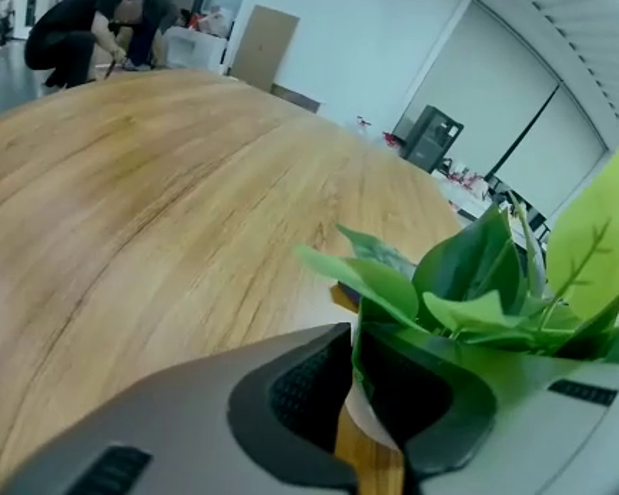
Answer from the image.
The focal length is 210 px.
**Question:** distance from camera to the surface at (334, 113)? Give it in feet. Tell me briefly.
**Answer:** Approximately 7.8 feet.

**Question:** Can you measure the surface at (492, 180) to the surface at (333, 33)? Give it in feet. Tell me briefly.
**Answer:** About 10.4 feet, straight-line.

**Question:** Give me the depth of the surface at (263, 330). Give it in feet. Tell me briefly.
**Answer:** About 0.6 feet.

